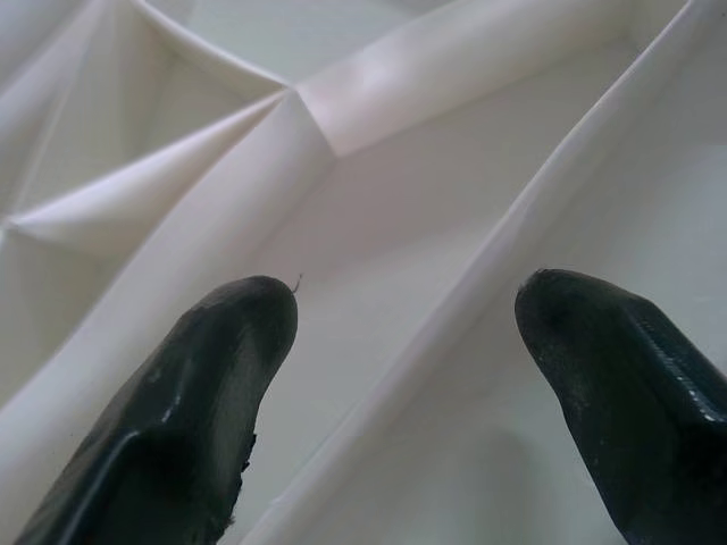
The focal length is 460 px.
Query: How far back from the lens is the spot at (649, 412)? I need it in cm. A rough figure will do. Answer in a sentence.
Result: The camera sees the spot at (649, 412) at a depth of 6 cm.
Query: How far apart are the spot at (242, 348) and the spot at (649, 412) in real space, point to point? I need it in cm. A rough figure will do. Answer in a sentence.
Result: Measured point to point, the spot at (242, 348) and the spot at (649, 412) are 6 cm apart.
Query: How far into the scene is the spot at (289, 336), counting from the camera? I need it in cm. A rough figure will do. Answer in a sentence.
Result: The spot at (289, 336) sits 10 cm from the camera.
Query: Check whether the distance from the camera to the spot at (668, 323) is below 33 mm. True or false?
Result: False.
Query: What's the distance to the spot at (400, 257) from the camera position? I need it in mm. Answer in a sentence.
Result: In this image, the depth of the spot at (400, 257) is roughly 151 mm.
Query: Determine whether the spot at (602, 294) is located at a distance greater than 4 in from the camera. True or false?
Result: False.
